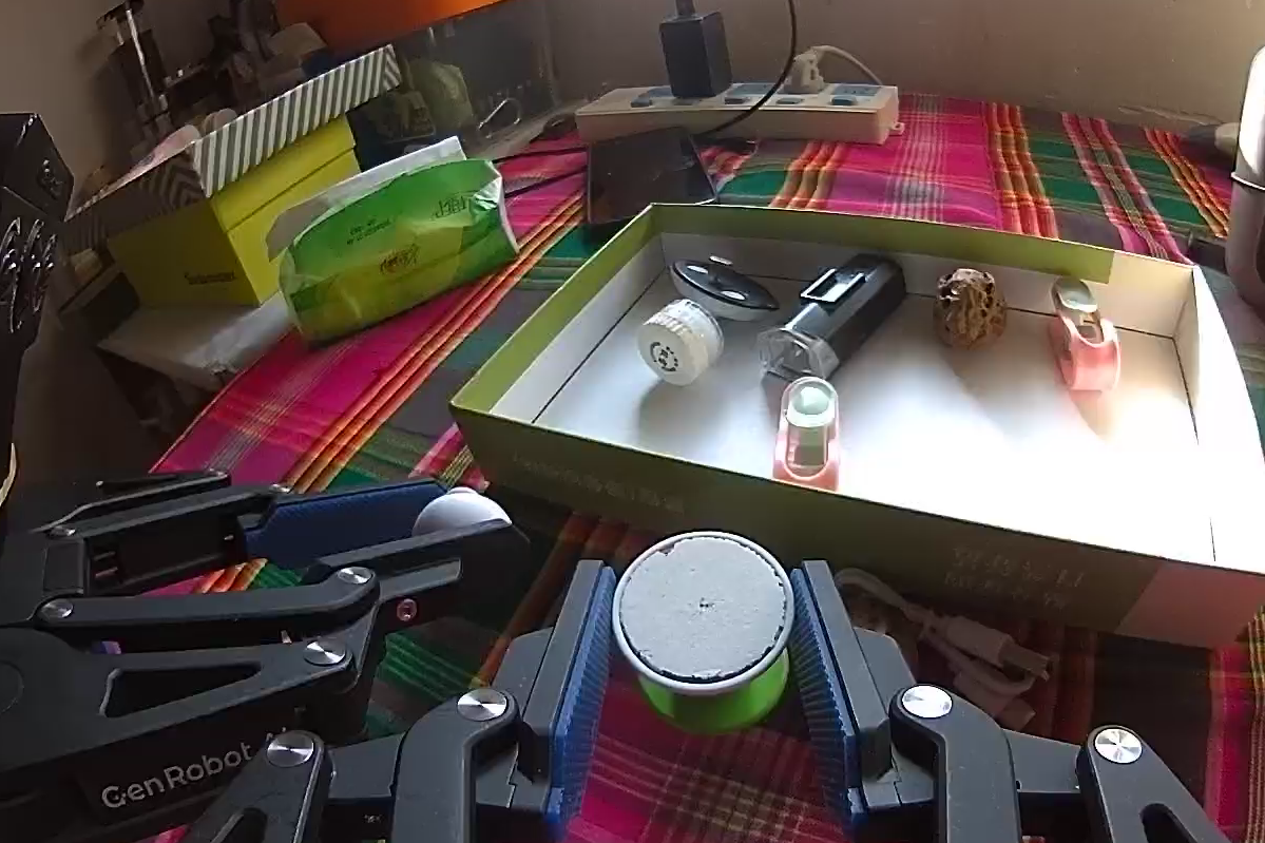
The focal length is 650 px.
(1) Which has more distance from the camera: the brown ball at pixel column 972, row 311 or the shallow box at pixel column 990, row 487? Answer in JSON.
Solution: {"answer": "brown ball"}
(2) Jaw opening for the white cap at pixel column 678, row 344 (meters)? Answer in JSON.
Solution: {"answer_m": 0.030}
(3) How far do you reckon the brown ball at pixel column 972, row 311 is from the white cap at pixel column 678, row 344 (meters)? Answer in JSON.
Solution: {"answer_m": 0.105}
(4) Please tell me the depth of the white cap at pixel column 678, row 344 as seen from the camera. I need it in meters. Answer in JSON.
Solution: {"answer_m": 0.224}
